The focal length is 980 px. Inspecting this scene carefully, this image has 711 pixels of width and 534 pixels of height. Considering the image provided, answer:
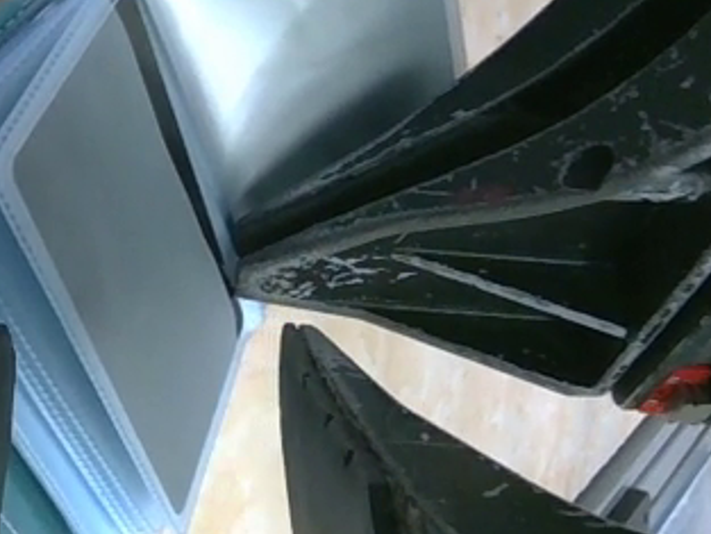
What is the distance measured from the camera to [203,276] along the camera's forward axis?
0.659 ft

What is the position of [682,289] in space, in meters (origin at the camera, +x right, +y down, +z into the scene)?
(0.056, 0.004, 0.188)

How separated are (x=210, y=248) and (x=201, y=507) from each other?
67 mm

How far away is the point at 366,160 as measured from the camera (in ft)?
0.657

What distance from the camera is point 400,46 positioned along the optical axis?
0.205 metres

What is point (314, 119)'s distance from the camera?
0.686ft

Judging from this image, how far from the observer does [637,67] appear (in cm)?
18.3

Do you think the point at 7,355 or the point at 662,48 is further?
the point at 662,48

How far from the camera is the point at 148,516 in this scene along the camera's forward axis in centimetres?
18.1

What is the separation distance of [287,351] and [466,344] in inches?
3.41

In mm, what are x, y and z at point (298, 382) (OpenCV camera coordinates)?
(-8, 15, 128)

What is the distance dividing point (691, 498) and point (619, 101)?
623mm

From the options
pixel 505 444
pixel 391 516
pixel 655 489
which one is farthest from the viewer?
pixel 655 489

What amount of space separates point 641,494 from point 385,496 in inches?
20.83

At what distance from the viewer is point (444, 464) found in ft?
0.314

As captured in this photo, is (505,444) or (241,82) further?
(505,444)

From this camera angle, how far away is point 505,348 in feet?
0.721

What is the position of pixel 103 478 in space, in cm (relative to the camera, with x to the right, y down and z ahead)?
(-4.5, 3.8, 17.1)

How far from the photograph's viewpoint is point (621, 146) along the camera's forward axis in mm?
170

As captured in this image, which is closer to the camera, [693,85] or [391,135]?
[693,85]

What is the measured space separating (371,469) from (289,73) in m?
0.122

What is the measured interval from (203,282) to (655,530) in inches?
20.01

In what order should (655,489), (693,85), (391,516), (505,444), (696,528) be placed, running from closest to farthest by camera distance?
(391,516) < (693,85) < (505,444) < (655,489) < (696,528)
